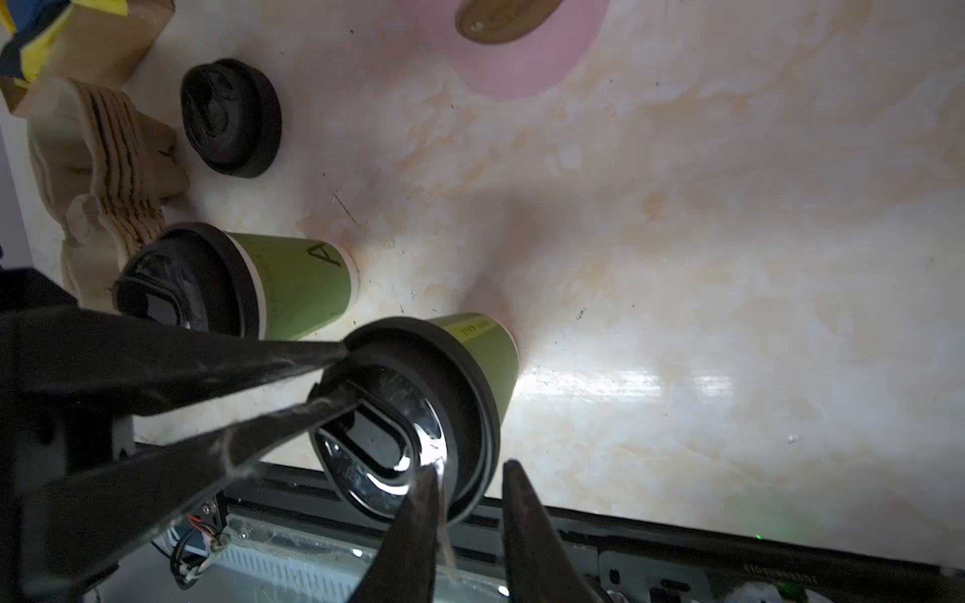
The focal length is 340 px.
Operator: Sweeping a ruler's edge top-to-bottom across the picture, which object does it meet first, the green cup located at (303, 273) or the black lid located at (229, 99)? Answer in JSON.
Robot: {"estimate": "the black lid"}
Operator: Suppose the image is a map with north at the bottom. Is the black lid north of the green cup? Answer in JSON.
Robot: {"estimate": "no"}
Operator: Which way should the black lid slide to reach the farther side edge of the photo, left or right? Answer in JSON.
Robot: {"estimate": "right"}
